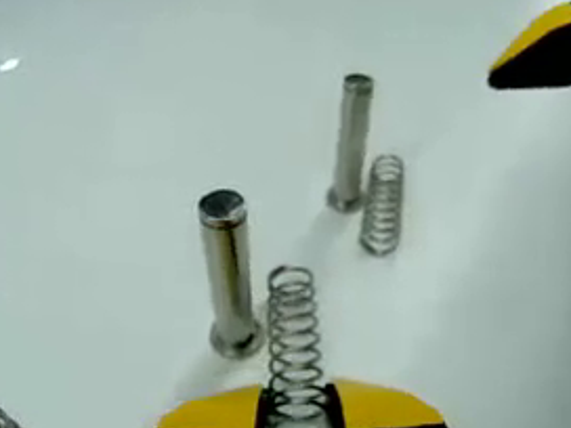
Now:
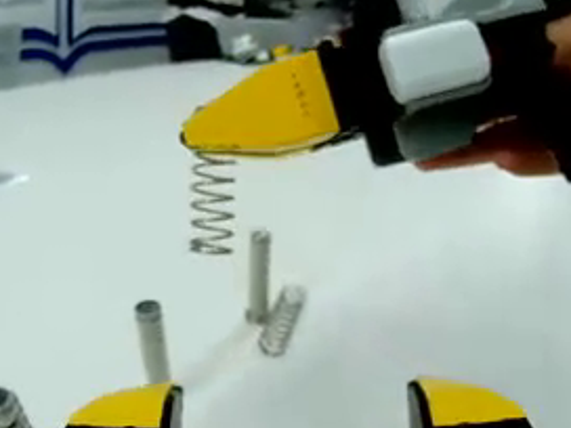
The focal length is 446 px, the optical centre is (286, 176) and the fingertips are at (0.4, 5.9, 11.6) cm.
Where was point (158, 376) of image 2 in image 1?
[233, 309]
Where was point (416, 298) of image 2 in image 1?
[531, 172]
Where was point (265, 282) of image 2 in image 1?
[360, 151]
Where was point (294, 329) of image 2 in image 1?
[400, 215]
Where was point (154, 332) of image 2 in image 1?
[228, 245]
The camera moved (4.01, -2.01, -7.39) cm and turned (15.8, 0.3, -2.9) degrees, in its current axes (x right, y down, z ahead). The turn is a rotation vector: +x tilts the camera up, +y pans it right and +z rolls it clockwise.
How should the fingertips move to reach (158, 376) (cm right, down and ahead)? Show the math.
Match in image 1: (233, 309)
Lens distortion: too large to triangulate
Depth ~ 18.2 cm
Right of the camera ~ -5.8 cm
Down from the camera ~ 9.1 cm
From the fingertips = (right, down, depth) - fingertips = (-5.8, 9.1, 18.2) - (0.4, 5.9, 11.6) = (-6.2, 3.2, 6.6) cm
Between the fingers? no
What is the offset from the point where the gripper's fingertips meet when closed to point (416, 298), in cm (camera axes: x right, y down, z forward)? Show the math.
Match in image 1: (531, 172)
Lens distortion: too large to triangulate
Depth ~ 28.4 cm
Right of the camera ~ 8.8 cm
Down from the camera ~ 8.3 cm
From the fingertips = (right, down, depth) - fingertips = (8.8, 8.3, 28.4) - (0.4, 5.9, 11.6) = (8.4, 2.4, 16.8) cm
Between the fingers? no
